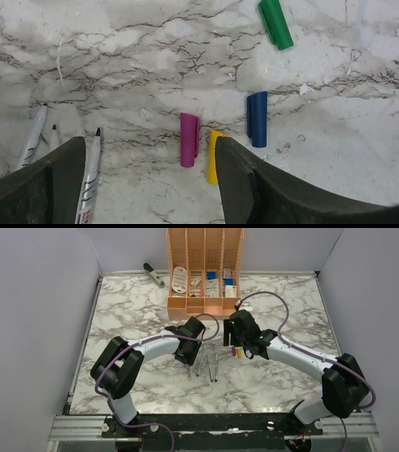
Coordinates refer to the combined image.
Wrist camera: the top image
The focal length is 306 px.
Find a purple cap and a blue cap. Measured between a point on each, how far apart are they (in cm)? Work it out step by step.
Purple cap: at (188, 139), depth ~ 23.2 cm
Blue cap: at (257, 120), depth ~ 22.4 cm
Gap across the image ~ 5.2 cm
Depth gap = 23.2 - 22.4 = 0.8 cm
Straight-line distance = sqrt(gap across the image**2 + depth gap**2) = sqrt(5.2**2 + 0.8**2) = 5.3 cm
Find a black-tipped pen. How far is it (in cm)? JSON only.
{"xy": [85, 209], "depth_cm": 24.8}
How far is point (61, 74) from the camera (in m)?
0.250
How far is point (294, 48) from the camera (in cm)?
22.7
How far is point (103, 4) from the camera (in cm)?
24.2
